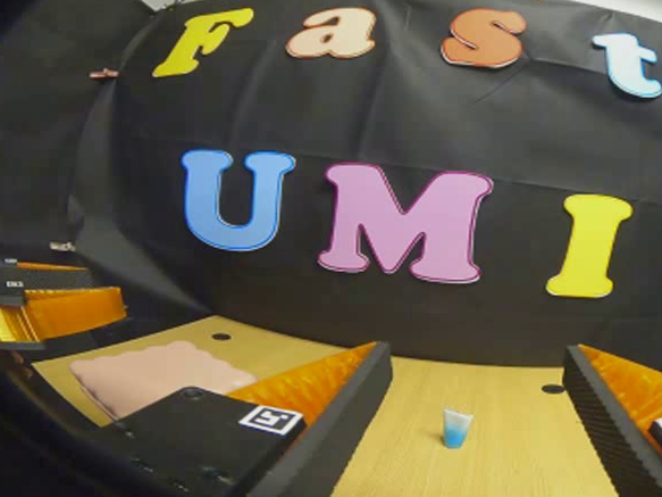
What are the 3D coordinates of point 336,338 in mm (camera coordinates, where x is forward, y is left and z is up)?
(864, 0, -257)

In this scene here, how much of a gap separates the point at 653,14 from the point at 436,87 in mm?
788

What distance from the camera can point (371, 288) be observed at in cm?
78.8

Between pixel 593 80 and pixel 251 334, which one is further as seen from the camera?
pixel 251 334

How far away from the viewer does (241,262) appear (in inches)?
36.00

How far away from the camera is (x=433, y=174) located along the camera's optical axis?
0.68 m

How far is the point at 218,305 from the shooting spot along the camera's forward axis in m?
1.00

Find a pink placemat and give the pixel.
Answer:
[141,374]

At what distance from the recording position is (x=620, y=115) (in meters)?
0.50

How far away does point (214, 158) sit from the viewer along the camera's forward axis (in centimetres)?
87.9

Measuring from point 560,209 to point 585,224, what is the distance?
0.227 feet

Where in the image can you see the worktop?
(477,487)

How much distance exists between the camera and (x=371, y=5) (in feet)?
2.24

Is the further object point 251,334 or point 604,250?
point 251,334

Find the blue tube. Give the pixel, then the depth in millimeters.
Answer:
[455,429], 450 millimeters

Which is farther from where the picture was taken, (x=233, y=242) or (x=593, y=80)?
(x=233, y=242)

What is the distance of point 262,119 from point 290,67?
16.6cm

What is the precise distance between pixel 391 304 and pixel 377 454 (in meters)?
0.40

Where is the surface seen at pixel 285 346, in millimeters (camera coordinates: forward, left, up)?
(926, 151, -302)

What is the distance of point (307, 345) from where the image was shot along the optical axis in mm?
936
